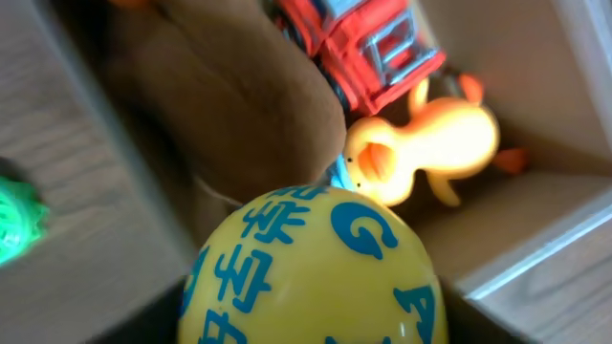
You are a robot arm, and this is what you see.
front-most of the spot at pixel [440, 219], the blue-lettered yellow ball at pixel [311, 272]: the blue-lettered yellow ball at pixel [311, 272]
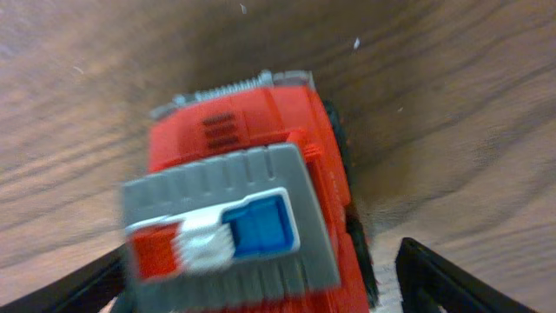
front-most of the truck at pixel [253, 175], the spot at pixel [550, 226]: the truck at pixel [253, 175]
